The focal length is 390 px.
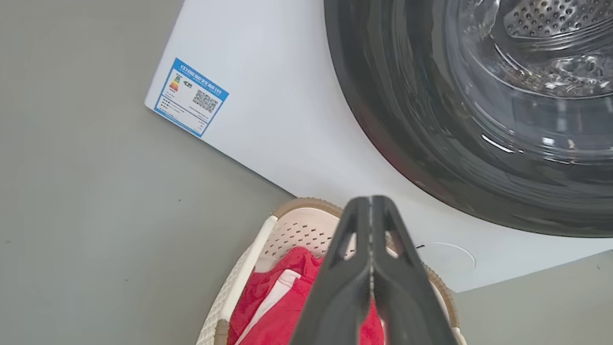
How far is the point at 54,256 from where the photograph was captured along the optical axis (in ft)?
1.415

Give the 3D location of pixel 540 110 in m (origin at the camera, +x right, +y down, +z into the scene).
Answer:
(0.277, -0.075, 0.420)

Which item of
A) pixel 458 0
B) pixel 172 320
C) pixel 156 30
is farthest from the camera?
pixel 156 30

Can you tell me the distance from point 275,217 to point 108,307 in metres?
0.193

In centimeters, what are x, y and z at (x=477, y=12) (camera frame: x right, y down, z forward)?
(16.7, -15.9, 35.8)

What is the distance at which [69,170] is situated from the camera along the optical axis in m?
0.479

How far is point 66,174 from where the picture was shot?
0.474 metres

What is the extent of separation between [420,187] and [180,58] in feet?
1.054

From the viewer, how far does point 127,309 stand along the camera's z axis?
0.444 metres

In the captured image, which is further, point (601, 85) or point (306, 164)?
point (306, 164)

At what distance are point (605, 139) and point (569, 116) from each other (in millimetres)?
54

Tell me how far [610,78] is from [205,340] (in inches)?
20.76

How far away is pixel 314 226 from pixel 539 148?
0.309m

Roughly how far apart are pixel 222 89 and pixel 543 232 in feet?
1.442

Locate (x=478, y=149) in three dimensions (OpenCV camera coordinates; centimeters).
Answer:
(20.7, -2.9, 44.1)

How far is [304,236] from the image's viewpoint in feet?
1.798

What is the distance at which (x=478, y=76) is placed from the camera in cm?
40.5

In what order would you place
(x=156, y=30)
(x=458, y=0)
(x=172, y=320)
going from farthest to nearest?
(x=156, y=30) → (x=172, y=320) → (x=458, y=0)

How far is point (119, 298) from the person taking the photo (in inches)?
17.54

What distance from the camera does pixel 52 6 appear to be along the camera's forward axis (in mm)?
569

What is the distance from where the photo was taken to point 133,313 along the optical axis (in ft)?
1.461

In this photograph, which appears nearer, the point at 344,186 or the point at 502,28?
the point at 502,28

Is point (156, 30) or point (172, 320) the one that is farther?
point (156, 30)
